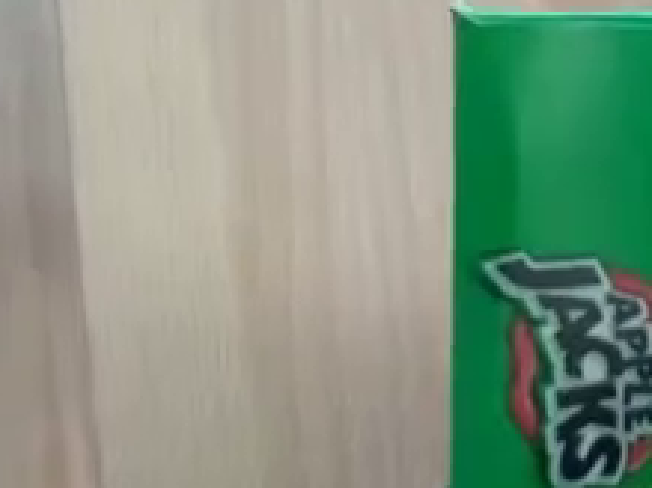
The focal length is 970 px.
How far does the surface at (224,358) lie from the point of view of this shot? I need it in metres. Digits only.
0.219
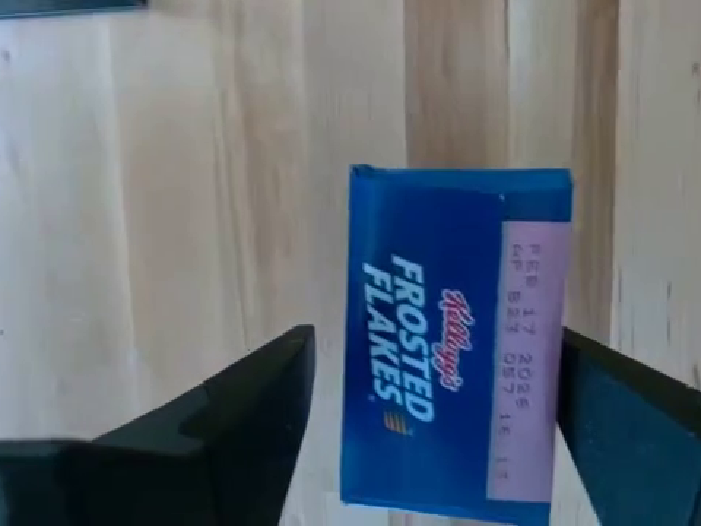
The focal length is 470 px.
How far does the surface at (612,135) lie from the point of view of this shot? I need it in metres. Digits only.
0.188
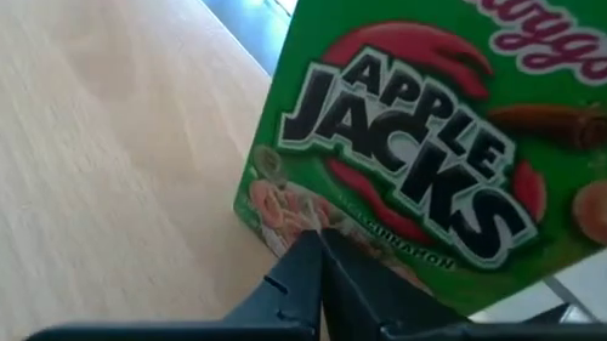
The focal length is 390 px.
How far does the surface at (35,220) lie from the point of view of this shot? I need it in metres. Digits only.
0.120
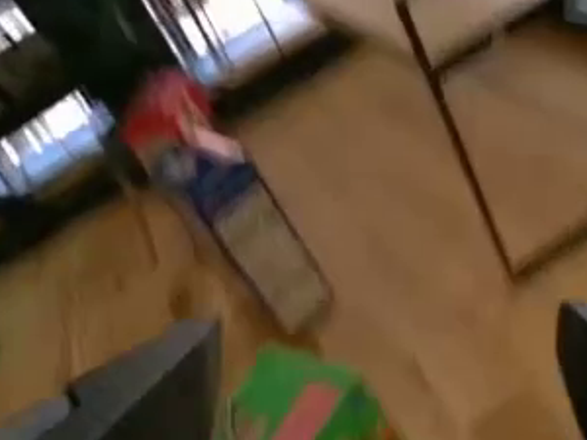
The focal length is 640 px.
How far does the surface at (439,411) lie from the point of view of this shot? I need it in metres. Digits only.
0.319
